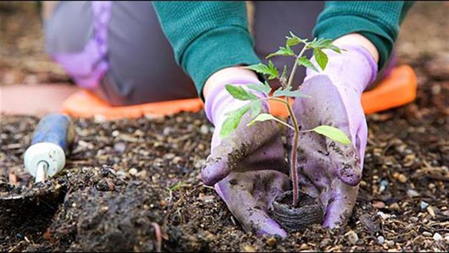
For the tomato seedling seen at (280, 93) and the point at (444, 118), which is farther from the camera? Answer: I think the point at (444, 118).
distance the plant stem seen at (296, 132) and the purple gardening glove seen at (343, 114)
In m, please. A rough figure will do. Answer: Just about 0.12 metres.
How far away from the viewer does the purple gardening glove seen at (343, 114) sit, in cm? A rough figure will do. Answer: It's roughly 113 centimetres from the lens.
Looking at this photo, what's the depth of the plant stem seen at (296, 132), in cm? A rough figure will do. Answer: It's 103 centimetres away.
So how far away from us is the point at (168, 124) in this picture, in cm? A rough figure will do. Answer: The depth is 154 centimetres.
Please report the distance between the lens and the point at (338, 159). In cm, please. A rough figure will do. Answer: Somewhere near 108 centimetres.
